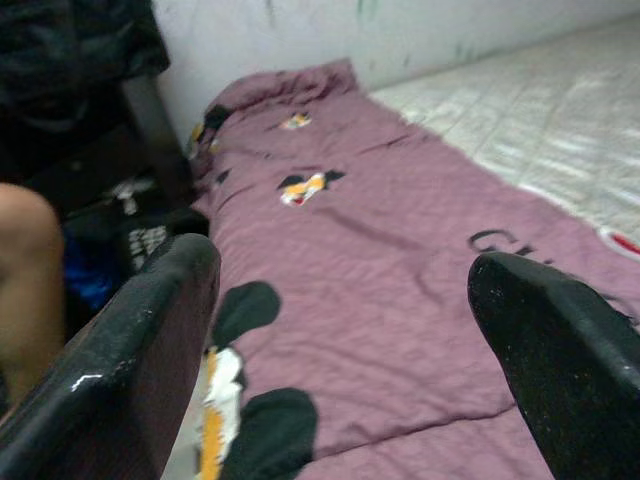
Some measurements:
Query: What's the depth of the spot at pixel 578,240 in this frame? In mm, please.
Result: about 404 millimeters
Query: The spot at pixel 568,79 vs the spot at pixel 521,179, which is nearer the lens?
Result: the spot at pixel 521,179
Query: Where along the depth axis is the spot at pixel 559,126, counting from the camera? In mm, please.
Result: about 753 millimeters
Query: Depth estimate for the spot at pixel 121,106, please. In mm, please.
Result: about 914 millimeters
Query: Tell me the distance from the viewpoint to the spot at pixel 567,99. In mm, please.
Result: about 863 millimeters
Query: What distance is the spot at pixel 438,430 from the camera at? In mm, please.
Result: about 272 millimeters
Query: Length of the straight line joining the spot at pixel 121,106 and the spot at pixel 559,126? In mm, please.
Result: about 927 millimeters
